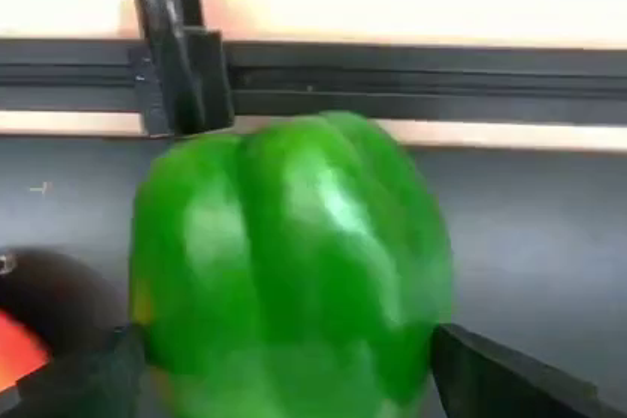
Q: How far must I translate sideways so my jaws align with the upright green pepper at (289, 290)?
A: left: 2 millimeters
